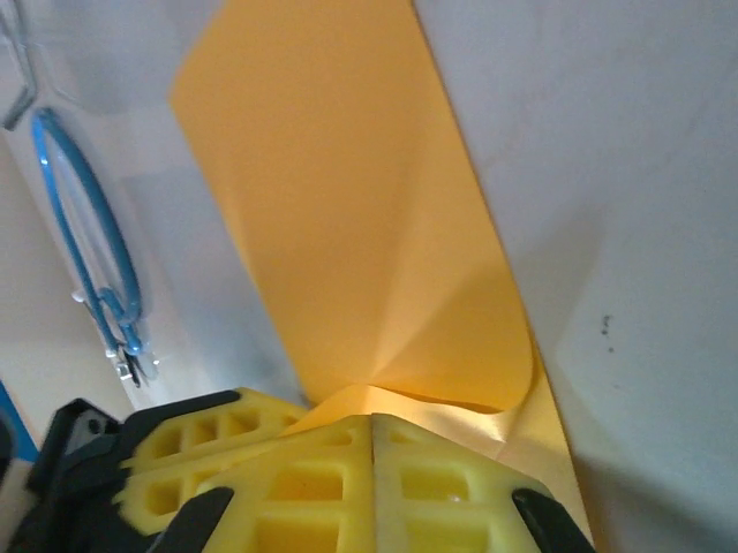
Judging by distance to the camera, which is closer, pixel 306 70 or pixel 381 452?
pixel 381 452

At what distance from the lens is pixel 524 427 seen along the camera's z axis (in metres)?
0.087

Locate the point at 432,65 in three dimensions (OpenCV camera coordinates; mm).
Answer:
(11, -34, 72)

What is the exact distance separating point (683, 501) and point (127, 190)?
0.853 ft

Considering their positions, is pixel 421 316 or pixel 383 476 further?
pixel 421 316

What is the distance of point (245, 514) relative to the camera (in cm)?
5.8

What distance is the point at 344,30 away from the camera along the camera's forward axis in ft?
0.272

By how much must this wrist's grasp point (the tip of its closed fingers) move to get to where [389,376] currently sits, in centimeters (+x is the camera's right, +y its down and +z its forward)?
(0.4, -0.8, 2.1)

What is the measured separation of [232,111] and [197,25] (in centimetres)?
2.4

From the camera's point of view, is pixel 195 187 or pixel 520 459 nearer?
pixel 520 459

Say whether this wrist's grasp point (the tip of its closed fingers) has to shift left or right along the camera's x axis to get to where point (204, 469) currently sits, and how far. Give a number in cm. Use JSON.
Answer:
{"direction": "left", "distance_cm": 4.8}

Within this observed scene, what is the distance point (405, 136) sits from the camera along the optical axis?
0.269 ft

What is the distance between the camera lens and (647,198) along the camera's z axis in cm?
5.6

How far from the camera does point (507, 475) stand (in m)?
0.067

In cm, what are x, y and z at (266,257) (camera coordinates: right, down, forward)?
(-3.1, -0.6, 14.3)

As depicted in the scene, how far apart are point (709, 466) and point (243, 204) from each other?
4.97 inches

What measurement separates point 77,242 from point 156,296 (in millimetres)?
238

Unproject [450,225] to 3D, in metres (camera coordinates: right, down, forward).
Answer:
(0.015, -0.009, 0.082)

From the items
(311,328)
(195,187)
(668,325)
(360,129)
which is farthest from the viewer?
(195,187)

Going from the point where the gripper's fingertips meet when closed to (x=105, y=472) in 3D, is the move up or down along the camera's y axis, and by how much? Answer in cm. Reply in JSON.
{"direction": "down", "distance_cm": 2.5}

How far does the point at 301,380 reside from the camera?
157mm

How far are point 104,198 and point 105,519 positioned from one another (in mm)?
222

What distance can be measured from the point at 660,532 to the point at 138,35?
7.65 inches

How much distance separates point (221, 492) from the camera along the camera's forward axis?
0.063 meters

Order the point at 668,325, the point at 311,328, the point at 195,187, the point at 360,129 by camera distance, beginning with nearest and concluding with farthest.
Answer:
the point at 668,325 < the point at 360,129 < the point at 311,328 < the point at 195,187

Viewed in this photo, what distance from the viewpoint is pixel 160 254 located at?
0.778ft

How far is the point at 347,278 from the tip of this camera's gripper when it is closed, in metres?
0.039
